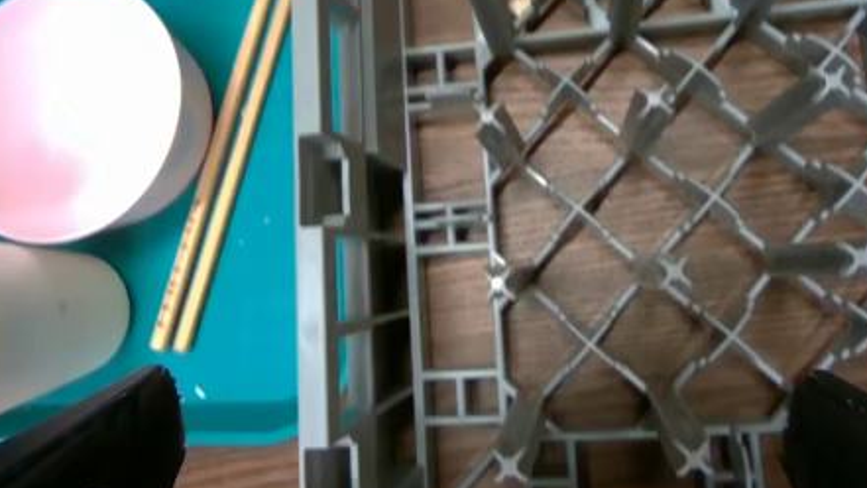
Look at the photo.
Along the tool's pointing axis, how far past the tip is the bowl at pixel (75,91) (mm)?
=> Looks like 221 mm.
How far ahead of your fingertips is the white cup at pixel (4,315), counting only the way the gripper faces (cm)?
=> 11.3 cm or so.
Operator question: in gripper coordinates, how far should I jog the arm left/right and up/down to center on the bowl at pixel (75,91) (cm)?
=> The sideways and vertical offset from the gripper's axis to the bowl at pixel (75,91) is 19.8 cm left and 2.2 cm down.
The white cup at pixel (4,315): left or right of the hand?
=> left
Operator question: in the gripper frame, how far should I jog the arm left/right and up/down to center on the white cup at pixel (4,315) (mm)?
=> The gripper should go 173 mm left and 72 mm down.
